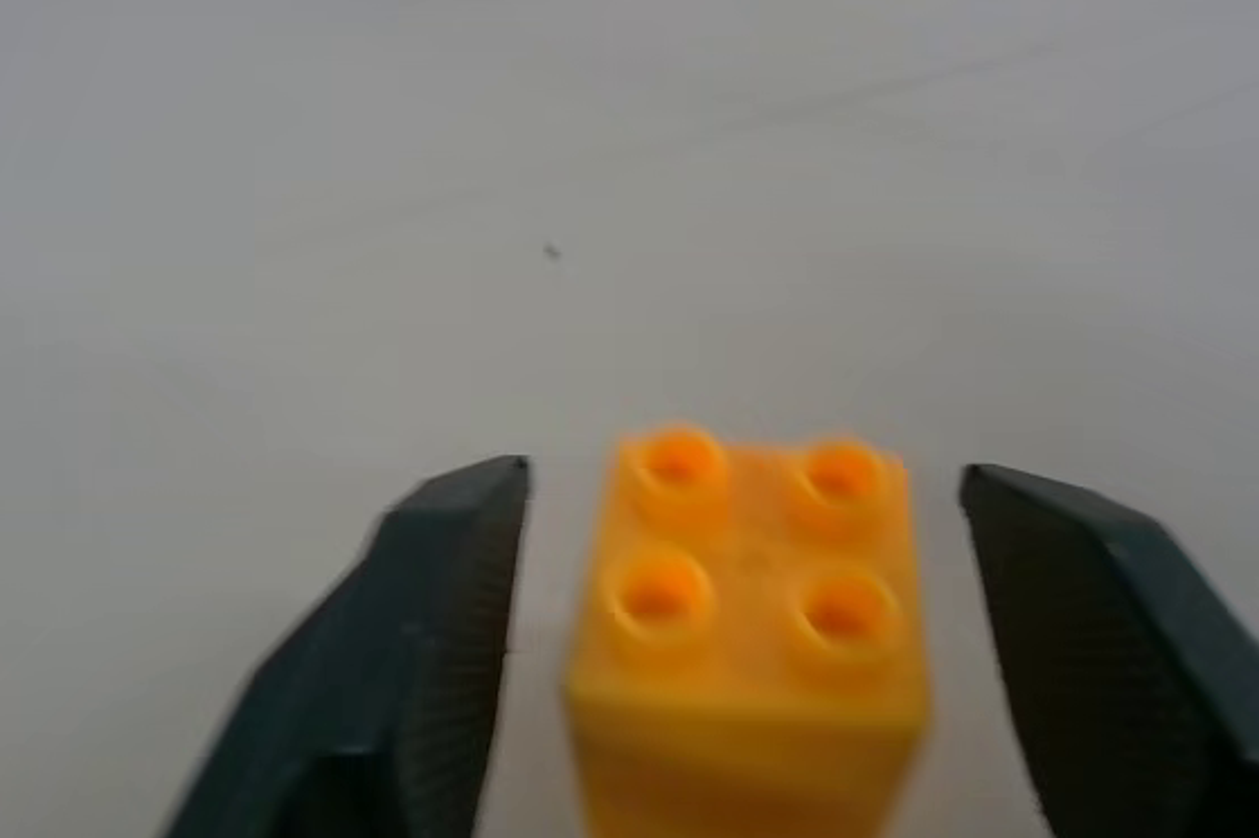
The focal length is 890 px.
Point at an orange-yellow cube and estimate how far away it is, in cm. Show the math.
Location: (748, 701)
Edges: (576, 641), (926, 671)
Size in the image = sqrt((926 - 576)^2 + (671 - 641)^2) = 351 px
Actual size ≈ 3.3 cm
Depth = focal length * actual size / size in the image = 890 * 3.3 / 351 = 8.4 cm
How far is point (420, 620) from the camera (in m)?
0.07
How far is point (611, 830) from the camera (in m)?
0.10
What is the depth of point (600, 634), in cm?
8.5
